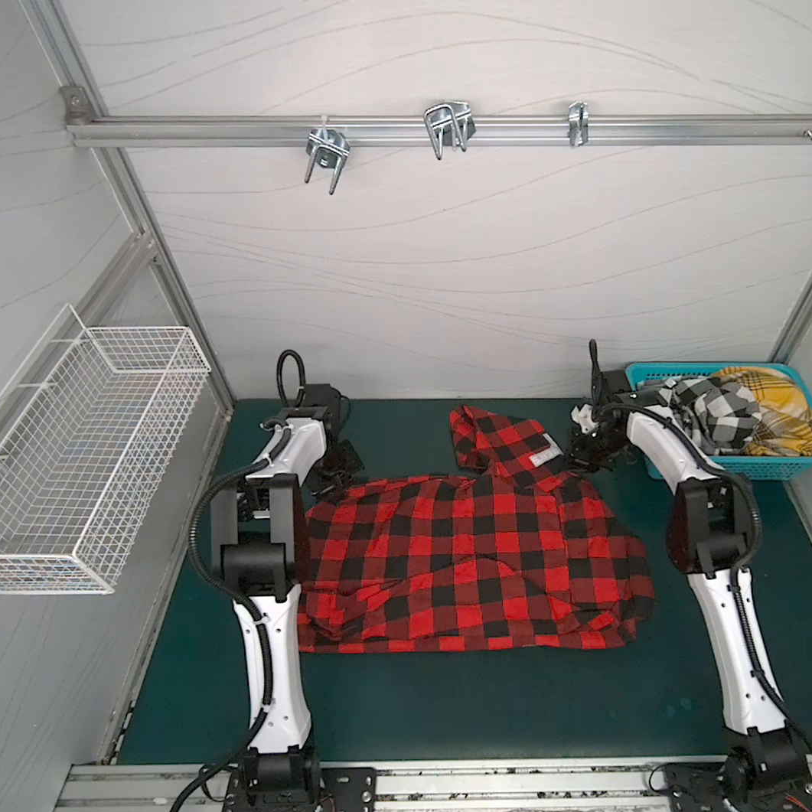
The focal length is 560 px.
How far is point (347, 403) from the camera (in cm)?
95.8
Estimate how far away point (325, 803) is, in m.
0.74
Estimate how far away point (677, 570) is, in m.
0.74
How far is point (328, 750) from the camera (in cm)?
82.9
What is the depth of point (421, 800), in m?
0.76
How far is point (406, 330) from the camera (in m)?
1.14
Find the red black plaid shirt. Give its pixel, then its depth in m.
(507, 546), 1.003 m
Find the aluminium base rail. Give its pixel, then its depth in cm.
(96, 801), 76.1 cm
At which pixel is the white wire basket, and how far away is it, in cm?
(50, 486), 69.8 cm
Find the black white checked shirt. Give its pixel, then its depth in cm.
(728, 409), 107.0 cm
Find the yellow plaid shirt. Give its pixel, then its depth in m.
(788, 426), 1.051 m
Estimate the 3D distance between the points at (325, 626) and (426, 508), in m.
0.28
